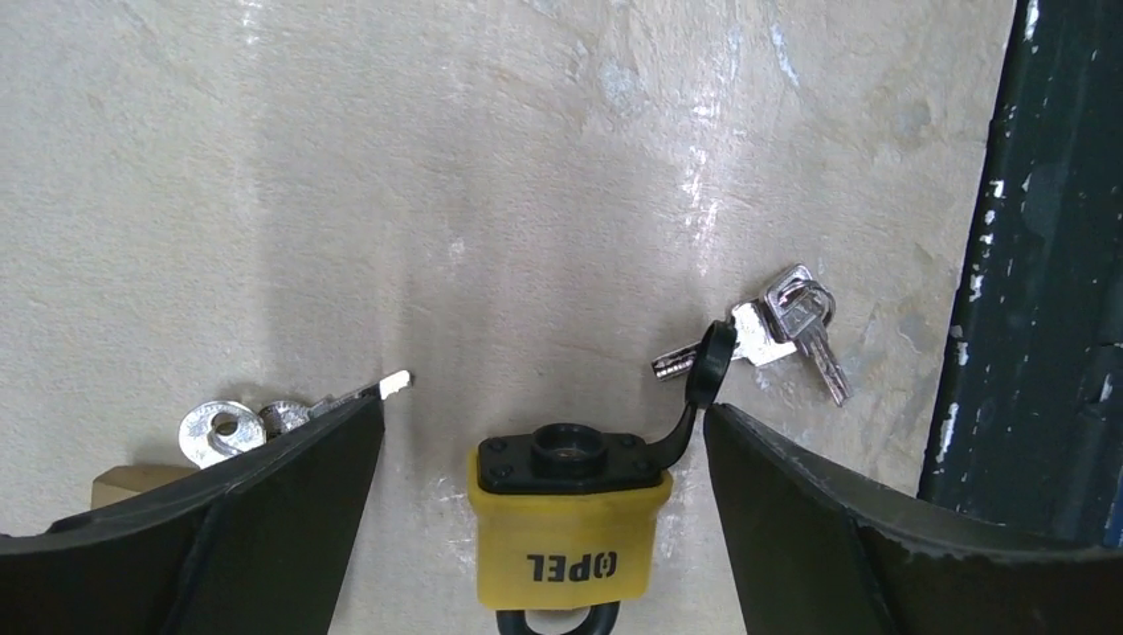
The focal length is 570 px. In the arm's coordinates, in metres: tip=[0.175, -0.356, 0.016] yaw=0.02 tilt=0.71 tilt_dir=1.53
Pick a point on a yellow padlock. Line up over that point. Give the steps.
Yellow padlock: at (571, 482)
Where the gripper would land: (539, 415)
Offset right in the picture: about 0.008 m
Offset up in the picture: about -0.011 m
Picture right, in the arm's axes = (cos(yaw), sin(yaw)) = (cos(0.02), sin(0.02)) = (1.000, 0.020)
Picture up, in the arm's axes = (-sin(yaw), cos(yaw)) = (-0.020, 1.000)
Move = offset right * picture right + offset up * picture up = 0.008 * (1.000, 0.020) + (-0.011) * (-0.020, 1.000) = (0.008, -0.011) m
Goal = tip + move = (0.175, -0.356) + (0.008, -0.011) = (0.183, -0.367) m
Length of the move = sqrt(0.008^2 + (-0.011)^2) = 0.014 m
Lined up before moving (within 0.02 m)? 0.014 < 0.02, so yes
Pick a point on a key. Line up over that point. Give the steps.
Key: at (797, 298)
Where the gripper would land: (539, 415)
Offset right in the picture: about 0.070 m
Offset up in the picture: about 0.031 m
Picture right, in the arm's axes = (cos(yaw), sin(yaw)) = (cos(0.02), sin(0.02)) = (1.000, 0.020)
Picture up, in the arm's axes = (-sin(yaw), cos(yaw)) = (-0.020, 1.000)
Move = offset right * picture right + offset up * picture up = 0.070 * (1.000, 0.020) + 0.031 * (-0.020, 1.000) = (0.069, 0.032) m
Goal = tip + move = (0.175, -0.356) + (0.069, 0.032) = (0.244, -0.324) m
Length of the move = sqrt(0.069^2 + 0.032^2) = 0.076 m
Lined up before moving (within 0.02 m)? 0.076 >= 0.02, so no
